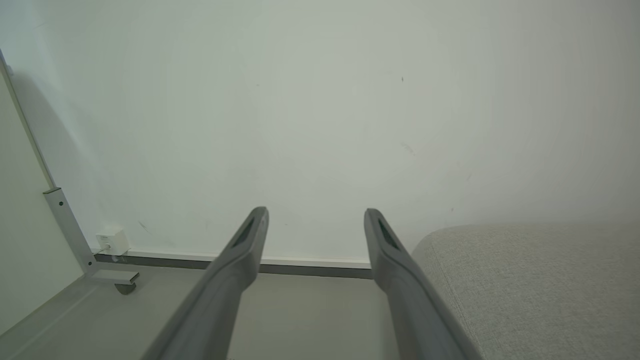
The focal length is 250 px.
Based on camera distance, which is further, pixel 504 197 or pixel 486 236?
pixel 504 197

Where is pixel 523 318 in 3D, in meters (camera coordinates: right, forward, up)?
(0.223, 0.250, -0.127)

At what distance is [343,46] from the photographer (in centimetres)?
55.4

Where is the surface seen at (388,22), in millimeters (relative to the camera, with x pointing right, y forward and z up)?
(156, 520, 389)

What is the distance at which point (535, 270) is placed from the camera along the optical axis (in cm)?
29.8

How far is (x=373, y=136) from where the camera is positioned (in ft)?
2.05

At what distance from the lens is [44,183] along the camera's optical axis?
2.245 feet

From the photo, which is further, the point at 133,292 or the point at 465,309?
the point at 133,292

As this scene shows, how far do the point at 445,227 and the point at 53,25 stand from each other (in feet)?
4.13

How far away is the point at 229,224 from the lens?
81.8cm

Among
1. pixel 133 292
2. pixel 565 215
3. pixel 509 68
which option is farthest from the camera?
pixel 133 292

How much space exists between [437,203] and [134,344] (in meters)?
0.92

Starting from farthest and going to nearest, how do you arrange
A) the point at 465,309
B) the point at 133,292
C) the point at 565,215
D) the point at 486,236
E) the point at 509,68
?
the point at 133,292 → the point at 565,215 → the point at 509,68 → the point at 486,236 → the point at 465,309

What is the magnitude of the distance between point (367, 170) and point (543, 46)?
460mm

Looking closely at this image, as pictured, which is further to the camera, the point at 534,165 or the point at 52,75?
the point at 52,75

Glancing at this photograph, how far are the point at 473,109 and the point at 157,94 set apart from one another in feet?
2.72

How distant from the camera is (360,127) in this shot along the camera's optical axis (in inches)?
24.47

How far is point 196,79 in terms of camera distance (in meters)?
0.64

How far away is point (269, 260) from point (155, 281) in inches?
16.89

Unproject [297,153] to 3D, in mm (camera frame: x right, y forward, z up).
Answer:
(-54, 678, 130)

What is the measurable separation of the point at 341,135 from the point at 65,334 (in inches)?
38.86

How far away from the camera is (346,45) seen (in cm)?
55.2

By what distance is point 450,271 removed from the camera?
351 millimetres
